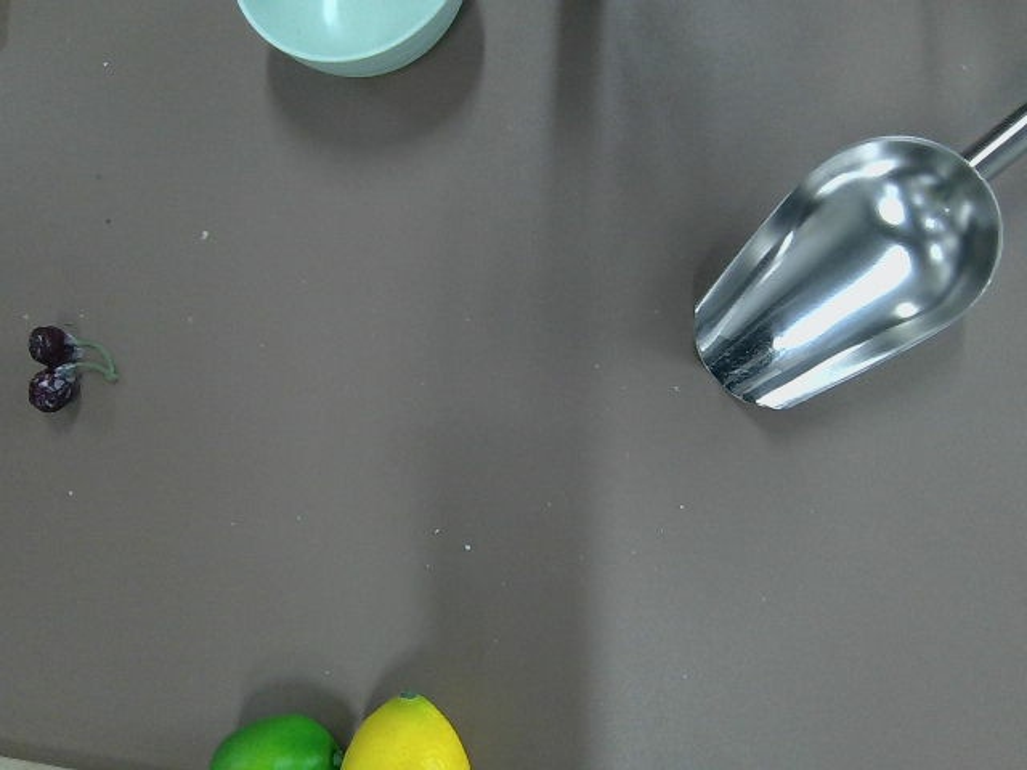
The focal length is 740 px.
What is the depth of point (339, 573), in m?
0.419
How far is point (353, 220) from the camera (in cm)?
43.6
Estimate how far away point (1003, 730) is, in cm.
35.7
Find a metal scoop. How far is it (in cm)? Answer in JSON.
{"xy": [883, 247], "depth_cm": 36.3}
